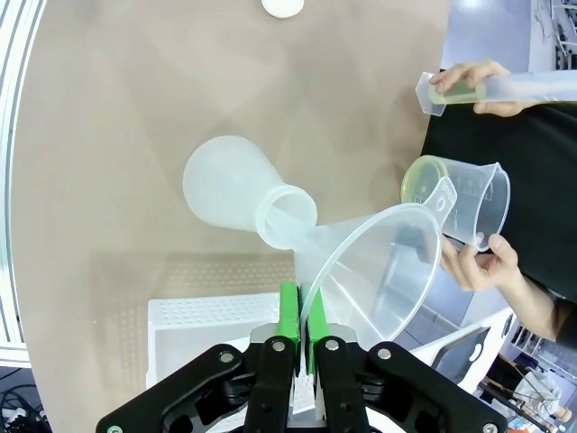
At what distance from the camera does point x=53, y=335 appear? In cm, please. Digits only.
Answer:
31.3
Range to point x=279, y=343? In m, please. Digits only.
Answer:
0.105
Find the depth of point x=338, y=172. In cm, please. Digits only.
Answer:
46.3
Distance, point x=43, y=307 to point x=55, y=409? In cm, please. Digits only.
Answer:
18.3
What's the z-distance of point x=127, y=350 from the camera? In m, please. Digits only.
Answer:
0.374
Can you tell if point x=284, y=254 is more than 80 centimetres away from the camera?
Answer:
no
